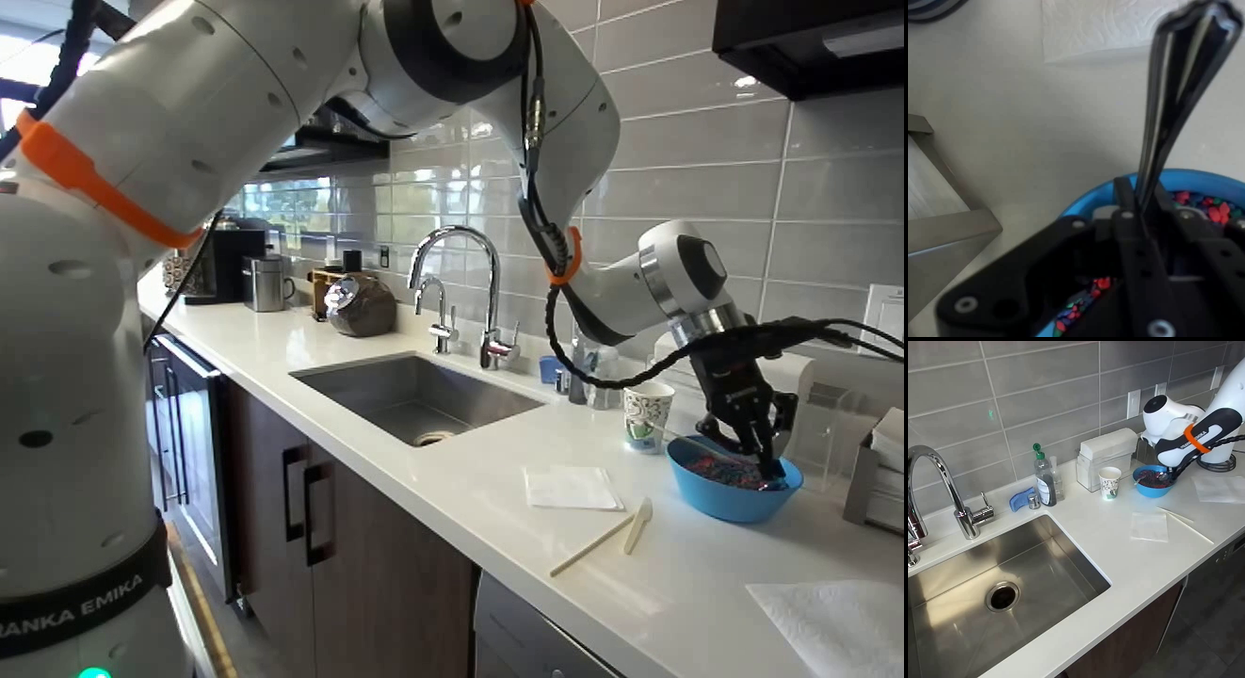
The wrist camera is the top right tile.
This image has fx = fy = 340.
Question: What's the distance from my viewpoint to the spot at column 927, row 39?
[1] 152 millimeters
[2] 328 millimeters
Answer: 2

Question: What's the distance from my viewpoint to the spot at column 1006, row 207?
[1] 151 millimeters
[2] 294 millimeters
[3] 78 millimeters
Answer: 2

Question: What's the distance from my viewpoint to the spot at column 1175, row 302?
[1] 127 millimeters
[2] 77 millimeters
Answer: 2

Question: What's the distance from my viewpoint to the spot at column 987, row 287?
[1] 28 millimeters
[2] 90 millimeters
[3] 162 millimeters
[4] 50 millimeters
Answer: 2

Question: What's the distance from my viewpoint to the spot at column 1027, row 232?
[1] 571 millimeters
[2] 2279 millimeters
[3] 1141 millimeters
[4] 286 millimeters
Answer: 4

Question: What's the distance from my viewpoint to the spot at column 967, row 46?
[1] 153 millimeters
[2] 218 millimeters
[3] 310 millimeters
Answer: 3

